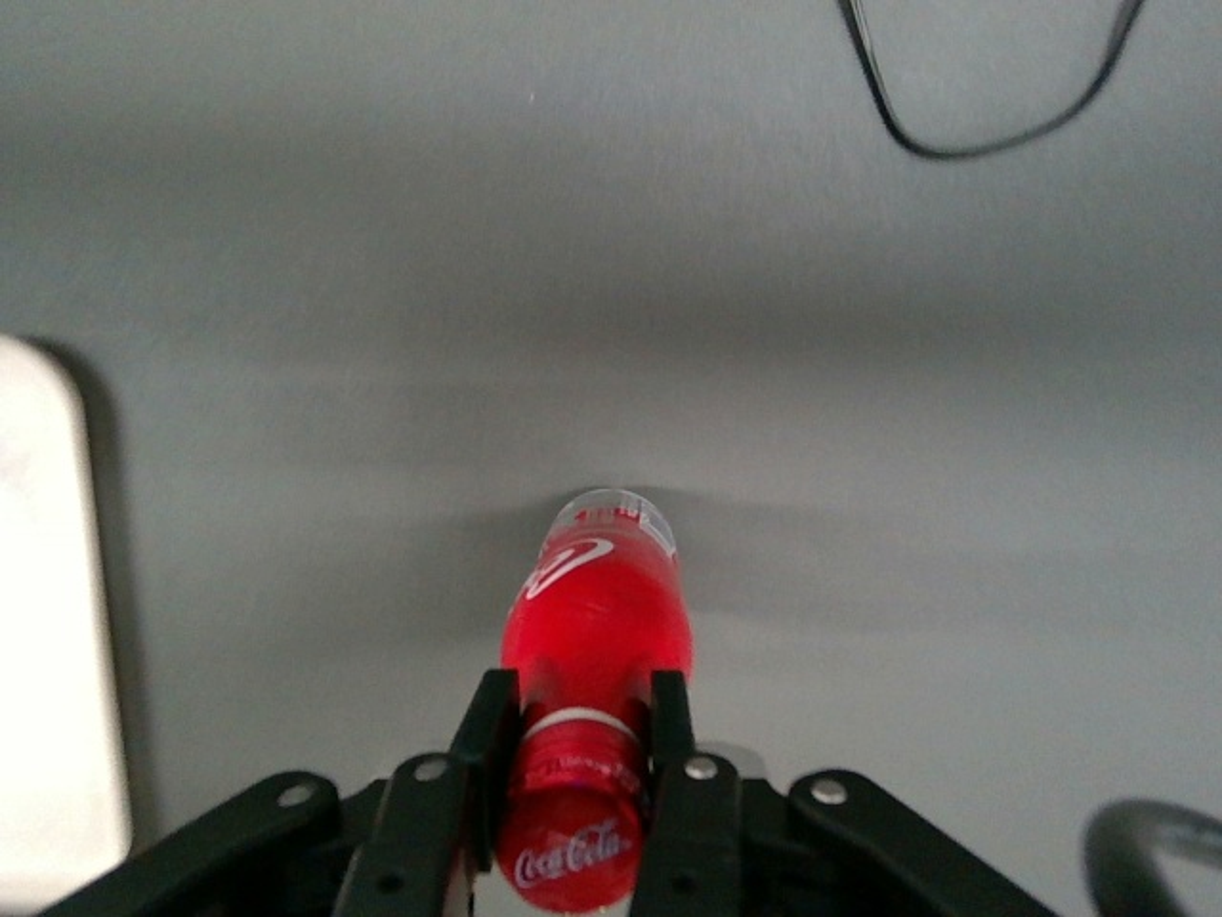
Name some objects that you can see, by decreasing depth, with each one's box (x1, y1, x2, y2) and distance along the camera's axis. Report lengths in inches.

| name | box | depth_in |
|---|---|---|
| thin black cable | [1085, 800, 1222, 917] | 13.4 |
| white rectangular object | [0, 336, 132, 913] | 13.4 |

